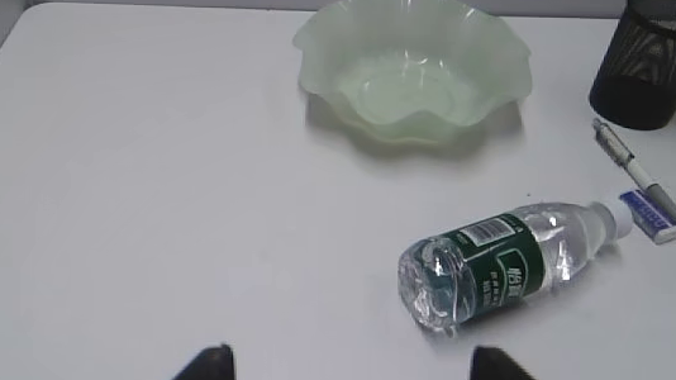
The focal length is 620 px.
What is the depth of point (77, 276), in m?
0.435
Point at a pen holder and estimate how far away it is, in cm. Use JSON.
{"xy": [667, 31], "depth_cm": 51.3}
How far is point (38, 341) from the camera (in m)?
0.398
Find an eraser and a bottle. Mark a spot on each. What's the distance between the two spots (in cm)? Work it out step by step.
Eraser: at (656, 224), depth ≈ 48.8 cm
Bottle: at (470, 271), depth ≈ 38.6 cm
Gap in the image plane ≈ 16.8 cm
Depth gap = 48.8 − 38.6 = 10.2 cm
Total distance = √(gap in the image plane² + depth gap²) = √(16.8² + 10.2²) = 19.7 cm
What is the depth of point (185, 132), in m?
0.550
